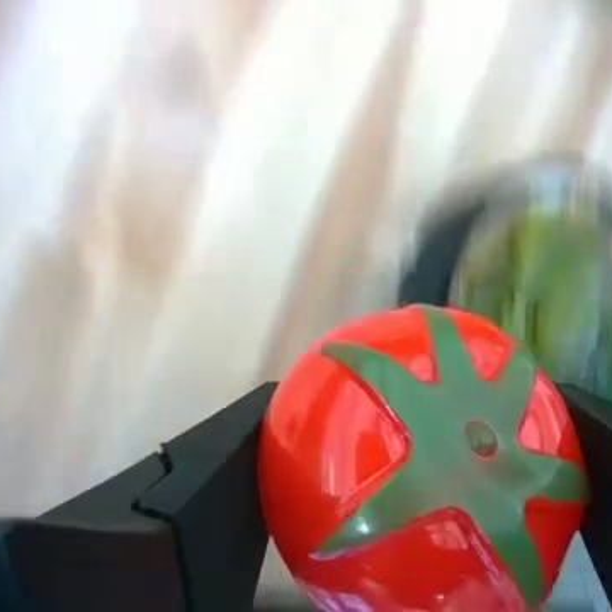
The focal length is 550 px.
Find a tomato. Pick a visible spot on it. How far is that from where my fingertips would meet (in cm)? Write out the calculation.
Where the fingertips would meet: pixel (417, 408), depth ≈ 11.0 cm
Tomato: pixel (424, 487), depth ≈ 7.6 cm
Forward = object depth - fingertip depth = 7.6 - 11.0 = -3.4 cm
Right of the fingertips ≈ -0.2 cm
Down from the fingertips ≈ 0.5 cm
Straight-line distance = sqrt(forward^2 + right^2 + down^2) = sqrt((-3.4)^2 + (-0.2)^2 + 0.5^2) = 3.4 cm
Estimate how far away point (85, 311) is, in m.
0.209
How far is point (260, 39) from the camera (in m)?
0.234
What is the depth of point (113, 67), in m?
0.204
